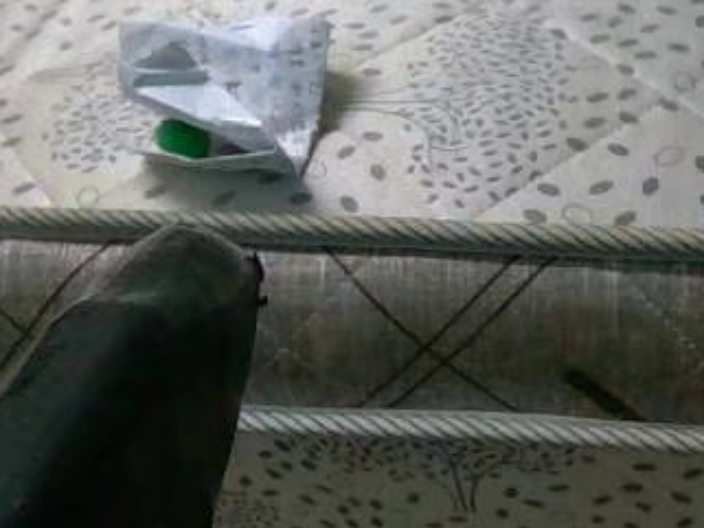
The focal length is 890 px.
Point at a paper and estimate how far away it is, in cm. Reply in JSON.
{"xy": [244, 79], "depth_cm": 32.3}
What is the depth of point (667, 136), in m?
0.309
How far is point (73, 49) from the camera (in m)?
0.391
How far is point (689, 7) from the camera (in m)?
0.363
